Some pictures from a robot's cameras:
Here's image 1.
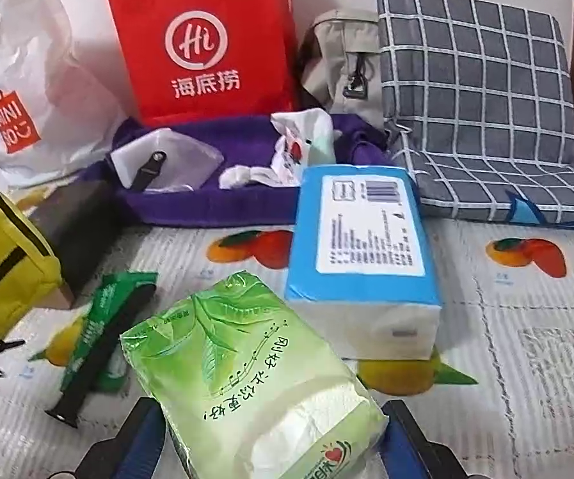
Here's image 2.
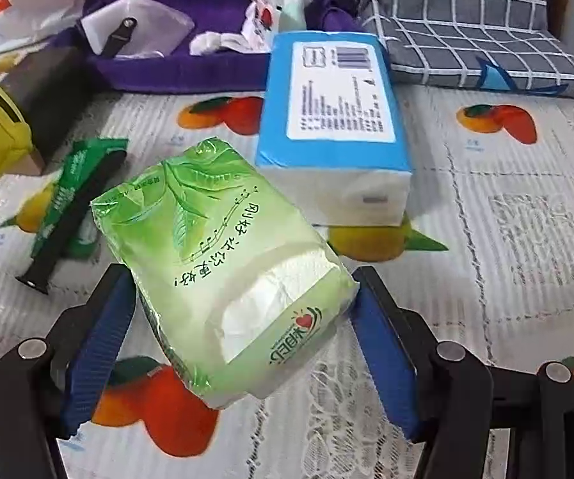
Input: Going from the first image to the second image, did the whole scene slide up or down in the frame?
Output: up
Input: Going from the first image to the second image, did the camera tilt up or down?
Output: down
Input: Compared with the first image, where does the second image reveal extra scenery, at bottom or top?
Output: bottom
